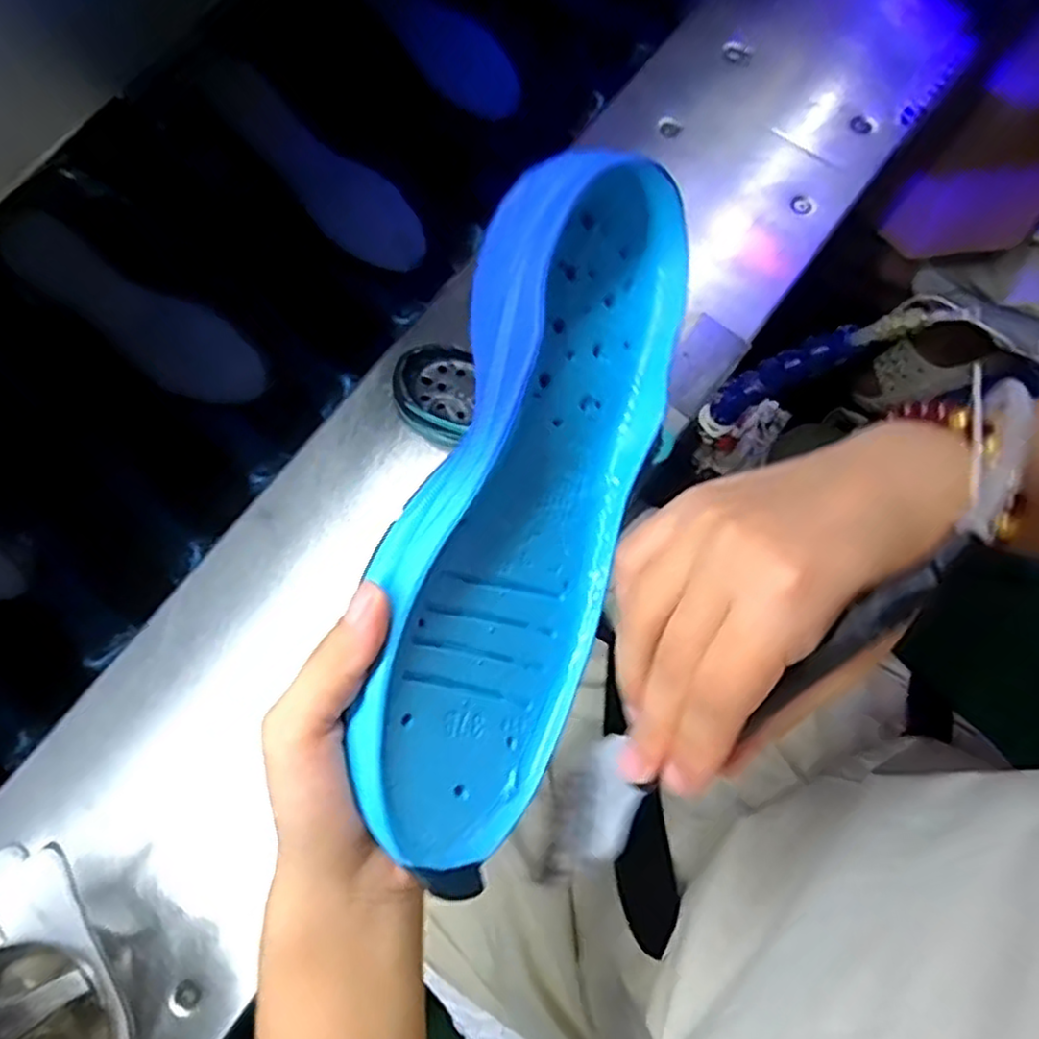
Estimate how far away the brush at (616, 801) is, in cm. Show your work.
Edges: (536, 878), (965, 530)
Actual size across the line of sight ≈ 16.9 cm
Size in the image = √((965 - 536)² + (878 - 530)²) = 552 px
Focal length ≈ 700 px
Depth = focal length × actual size / size in the image = 700 × 16.9 / 552 = 21.4 cm
